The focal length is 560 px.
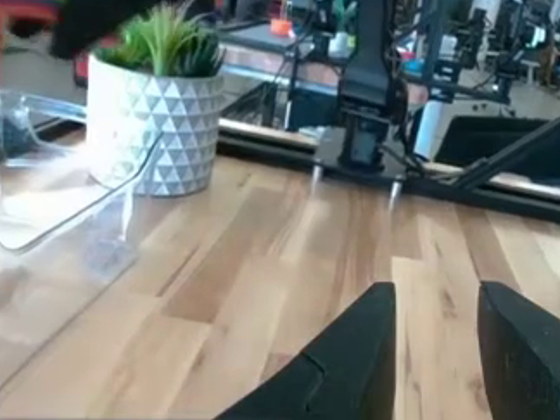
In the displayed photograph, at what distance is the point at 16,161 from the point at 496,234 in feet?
1.775

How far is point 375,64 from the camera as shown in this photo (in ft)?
2.169

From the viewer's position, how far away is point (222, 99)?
0.633m

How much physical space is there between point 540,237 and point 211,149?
0.413 meters

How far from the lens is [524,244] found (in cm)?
63.8

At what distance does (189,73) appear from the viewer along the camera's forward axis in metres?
0.595

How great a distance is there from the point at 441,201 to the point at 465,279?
221 millimetres

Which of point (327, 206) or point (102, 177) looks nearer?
point (102, 177)

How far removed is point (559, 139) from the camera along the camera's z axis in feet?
2.331

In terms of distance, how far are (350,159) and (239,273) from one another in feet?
1.044

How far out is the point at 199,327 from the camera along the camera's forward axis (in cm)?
41.2

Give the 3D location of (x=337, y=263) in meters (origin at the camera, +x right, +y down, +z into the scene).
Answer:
(0.056, 0.050, 0.528)

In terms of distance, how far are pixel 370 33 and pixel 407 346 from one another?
38.0cm

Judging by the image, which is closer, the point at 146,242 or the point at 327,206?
the point at 146,242

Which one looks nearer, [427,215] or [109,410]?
[109,410]

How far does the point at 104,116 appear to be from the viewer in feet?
1.939

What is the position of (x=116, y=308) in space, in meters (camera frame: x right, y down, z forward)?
(-0.112, 0.070, 0.425)

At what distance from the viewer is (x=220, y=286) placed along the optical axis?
0.468 metres

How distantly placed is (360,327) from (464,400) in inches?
12.73

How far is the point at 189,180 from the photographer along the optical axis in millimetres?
625

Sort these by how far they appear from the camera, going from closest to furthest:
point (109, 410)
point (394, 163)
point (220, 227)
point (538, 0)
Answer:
point (109, 410) < point (220, 227) < point (394, 163) < point (538, 0)

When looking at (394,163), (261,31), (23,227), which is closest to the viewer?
(23,227)

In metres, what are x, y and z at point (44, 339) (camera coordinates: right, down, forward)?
(-0.144, 0.081, 0.384)
